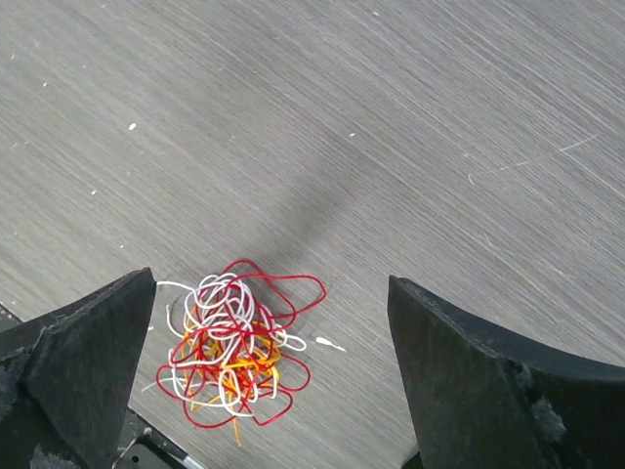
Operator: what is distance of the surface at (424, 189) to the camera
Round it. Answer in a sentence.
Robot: The surface at (424, 189) appears at a camera distance of 33 cm.
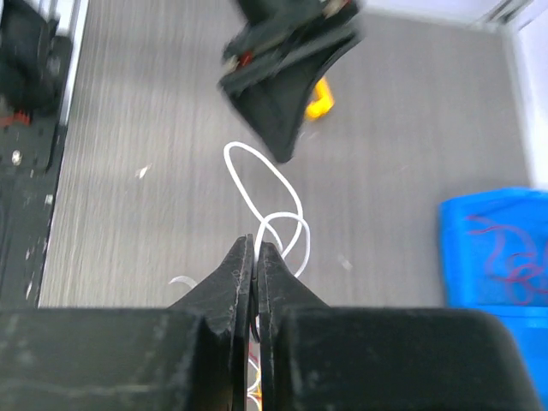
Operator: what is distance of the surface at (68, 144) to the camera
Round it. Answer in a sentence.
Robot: The surface at (68, 144) appears at a camera distance of 47 cm.
